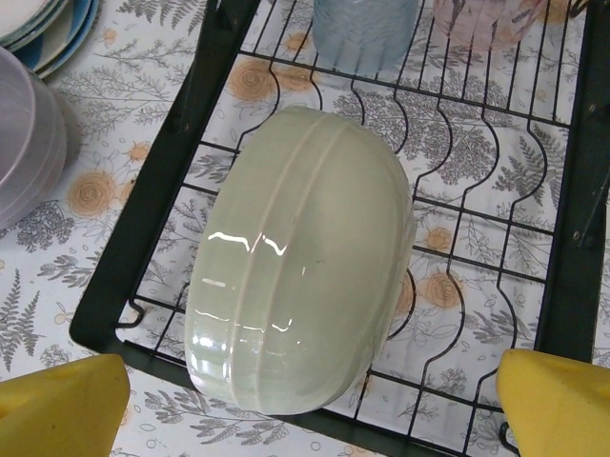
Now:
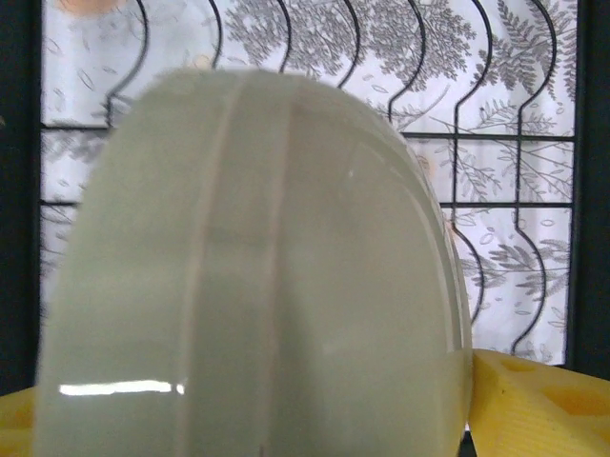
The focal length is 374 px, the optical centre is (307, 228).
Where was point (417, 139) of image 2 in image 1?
[445, 217]
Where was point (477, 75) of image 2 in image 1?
[498, 183]
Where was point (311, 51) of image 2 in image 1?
hidden
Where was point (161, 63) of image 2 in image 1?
hidden
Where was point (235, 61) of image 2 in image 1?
hidden
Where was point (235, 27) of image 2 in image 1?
hidden
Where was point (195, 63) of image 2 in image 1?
hidden
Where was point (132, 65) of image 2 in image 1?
hidden
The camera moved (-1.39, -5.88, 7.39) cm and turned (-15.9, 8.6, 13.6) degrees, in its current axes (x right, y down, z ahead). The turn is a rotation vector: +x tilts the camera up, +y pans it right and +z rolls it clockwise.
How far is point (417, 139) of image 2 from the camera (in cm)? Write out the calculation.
Same point in image 1: (445, 217)
Lens distortion: small
Corrected for the turn = (445, 217) rotated by (15.9, -8.6, -13.6) degrees = (371, 86)
Disparity in y = 86 − 139 = -53 px
Pixels from centre = 86 − 228 = -142 px
Depth = (focal length × move down − pixels from centre × move ahead) ÷ disparity = (374 × (-5.88) − (-142) × 7.39) ÷ (-53) = (-2199.12 − (-1049.38)) ÷ (-53) = -1149.74 ÷ (-53) = 21.7 cm
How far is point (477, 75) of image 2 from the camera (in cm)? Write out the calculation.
Same point in image 1: (498, 183)
Lens distortion: small
Corrected for the turn = (498, 183) rotated by (15.9, -8.6, -13.6) degrees = (417, 38)
Disparity in x = 417 − 477 = -60 px
Pixels from centre = 417 − 307 = 110 px
Depth = (focal length × move right − pixels from centre × move ahead) ÷ disparity = (374 × (-1.39) − 110 × 7.39) ÷ (-60) = (-519.86 − 812.9) ÷ (-60) = -1332.76 ÷ (-60) = 22.2 cm
